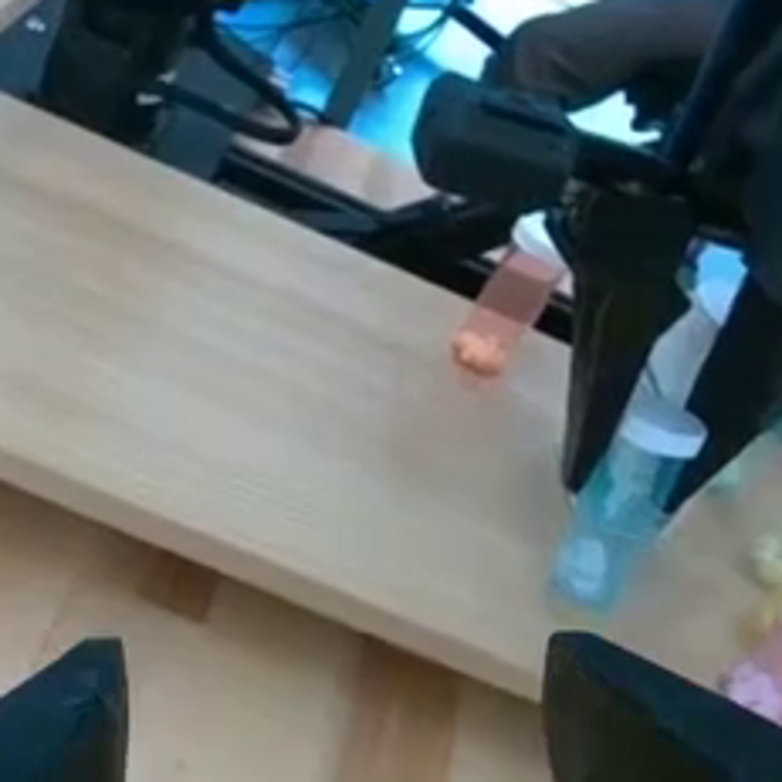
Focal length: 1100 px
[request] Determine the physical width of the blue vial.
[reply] 28 millimetres
